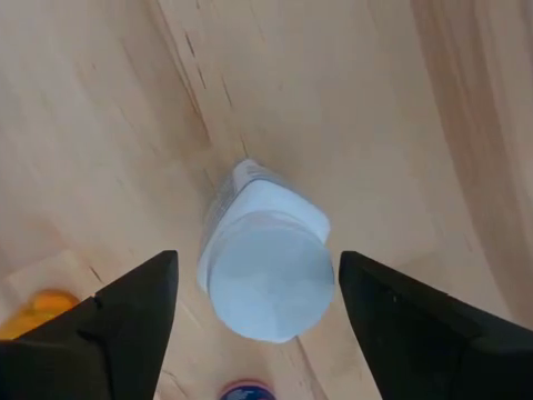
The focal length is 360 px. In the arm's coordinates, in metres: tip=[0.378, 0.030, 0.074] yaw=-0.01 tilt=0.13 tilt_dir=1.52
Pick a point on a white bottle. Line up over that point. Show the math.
White bottle: at (265, 267)
Where the gripper would land: (263, 263)
Error right in the image ≈ 0.000 m
Error up in the image ≈ 0.001 m
Image right, in the arm's axes = (cos(yaw), sin(yaw)) = (cos(-0.01), sin(-0.01)) = (1.000, -0.010)
Image up, in the arm's axes = (-sin(yaw), cos(yaw)) = (0.010, 1.000)
Move = error right × image right + error up × image up = 0.000 × (1.000, -0.010) + 0.001 × (0.010, 1.000) = (0.000, 0.001) m
Goal = tip + move = (0.378, 0.030) + (0.000, 0.001) = (0.378, 0.031) m
Length of the move = √(0.000² + 0.001²) = 0.001 m
Already lined up (within 0.02 m)? 0.001 < 0.02, so yes
